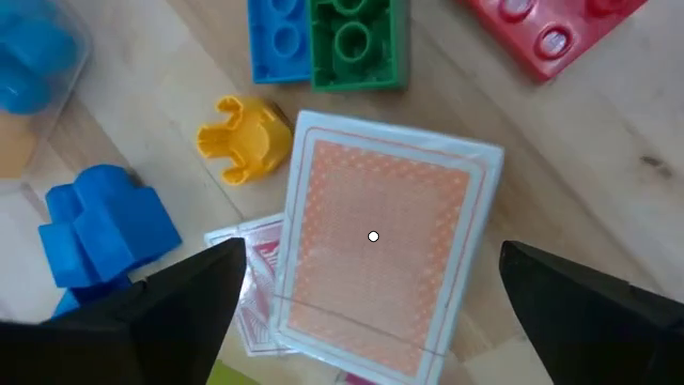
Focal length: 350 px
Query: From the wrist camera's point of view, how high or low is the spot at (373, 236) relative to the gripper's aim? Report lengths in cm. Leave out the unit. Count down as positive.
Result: -0.2
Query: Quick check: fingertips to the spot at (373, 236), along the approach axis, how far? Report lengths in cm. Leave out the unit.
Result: 0.8
